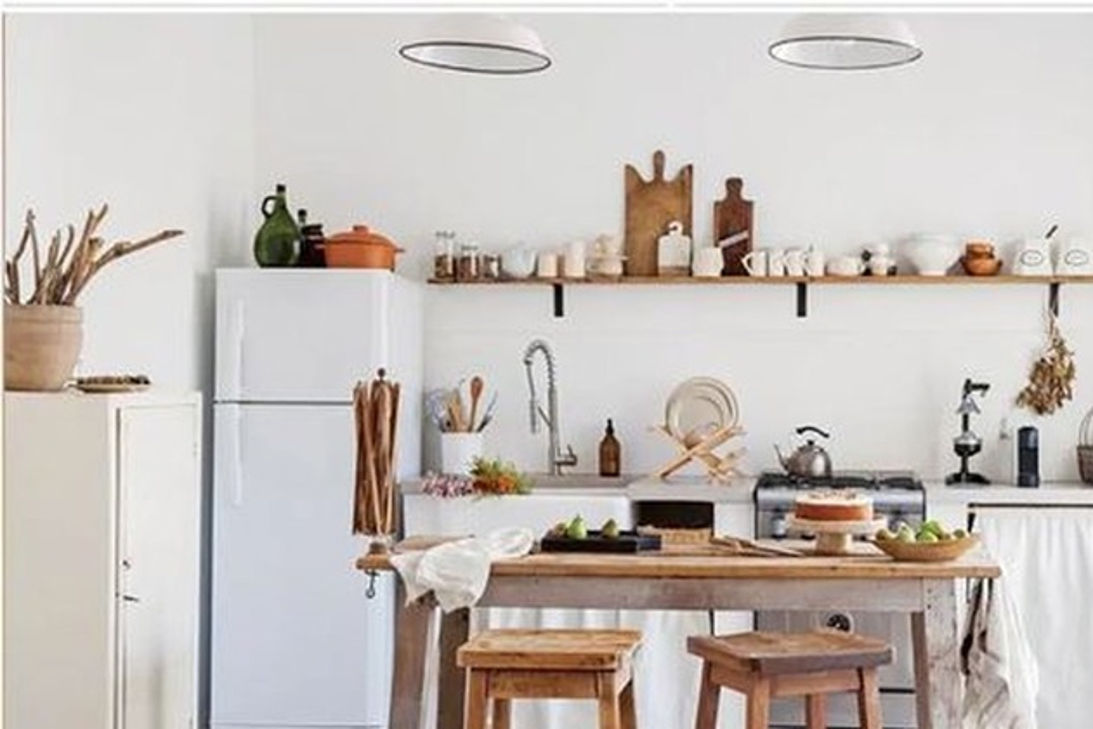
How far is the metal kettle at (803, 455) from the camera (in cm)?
562.5
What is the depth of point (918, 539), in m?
3.531
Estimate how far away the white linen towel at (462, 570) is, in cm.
347.9
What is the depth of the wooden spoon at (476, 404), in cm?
576.2
